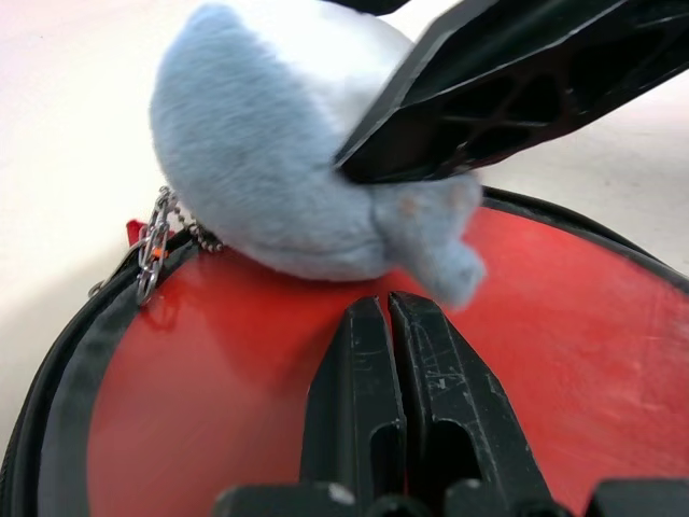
The distance from the camera to the point at (410, 298) comes out to 0.088 m.
From the point at (196, 291) to the point at (381, 30) it is 0.080 m.
From the look of it, the point at (381, 30) is 0.102 m from the camera.
The range from the camera to the point at (382, 81) is 0.090 m.
Measured in 3D, the distance from the point at (382, 81) to the point at (562, 403) is 0.079 m.
